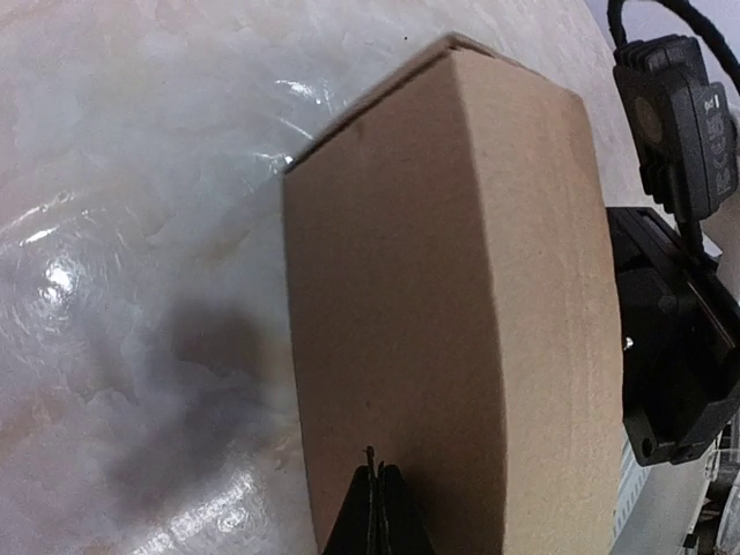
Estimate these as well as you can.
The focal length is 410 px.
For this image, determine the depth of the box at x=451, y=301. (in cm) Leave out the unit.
8.3

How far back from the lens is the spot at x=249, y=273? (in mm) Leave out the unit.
138

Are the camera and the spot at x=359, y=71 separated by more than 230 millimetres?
No

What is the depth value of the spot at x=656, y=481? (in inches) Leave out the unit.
13.8

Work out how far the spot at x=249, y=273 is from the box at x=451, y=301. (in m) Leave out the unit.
0.081

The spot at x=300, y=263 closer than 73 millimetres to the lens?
No

